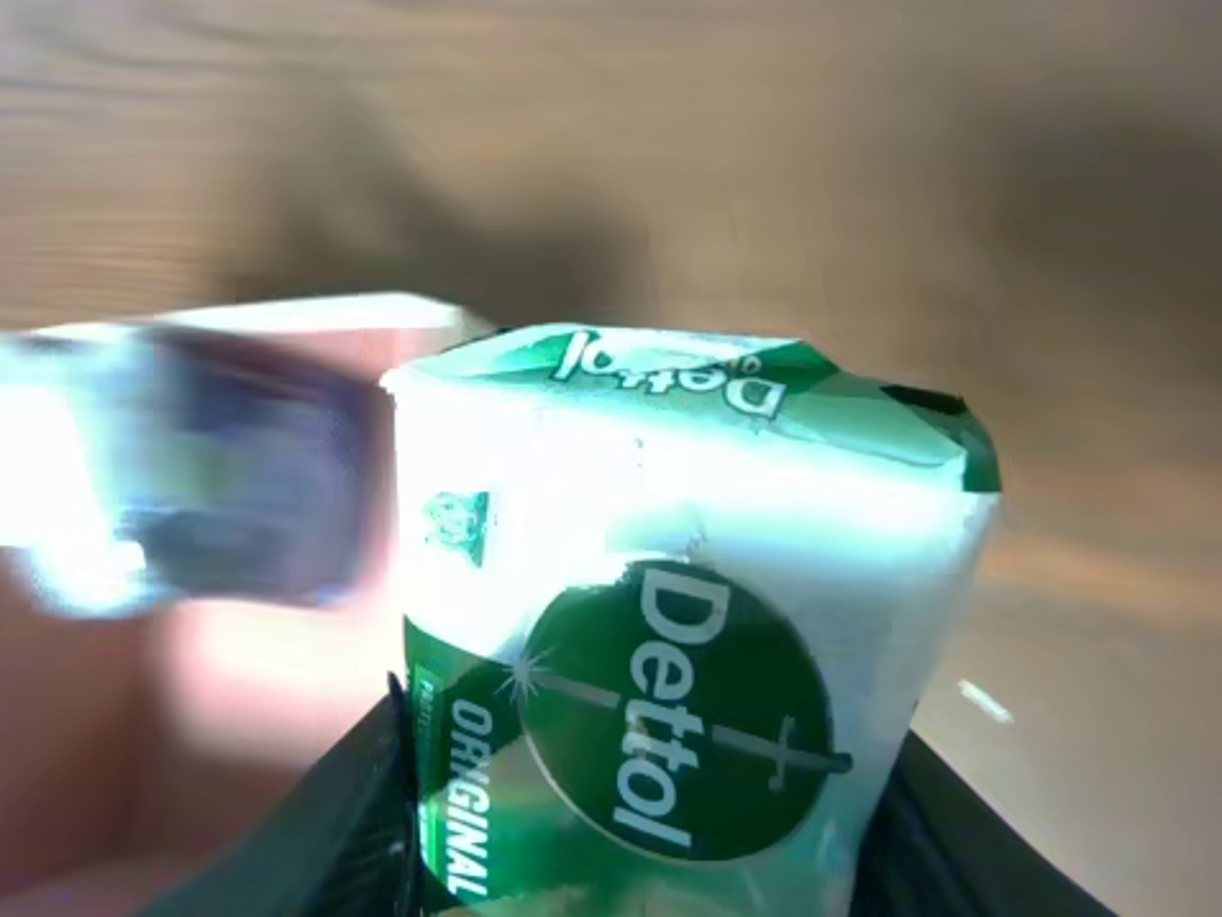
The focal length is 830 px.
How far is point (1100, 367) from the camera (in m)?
0.237
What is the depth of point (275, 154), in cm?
35.7
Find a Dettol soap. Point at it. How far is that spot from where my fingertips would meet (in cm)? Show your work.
Where the fingertips would meet: at (636, 762), depth ≈ 9.5 cm
Dettol soap: at (700, 508), depth ≈ 6.3 cm
Forward = object depth - fingertip depth = 6.3 - 9.5 = -3.2 cm
Right of the fingertips ≈ 0.5 cm
Down from the fingertips ≈ -3.1 cm
Total distance = sqrt(forward^2 + right^2 + down^2) = sqrt((-3.2)^2 + 0.5^2 + (-3.1)^2) = 4.5 cm
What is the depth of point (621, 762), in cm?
6.9
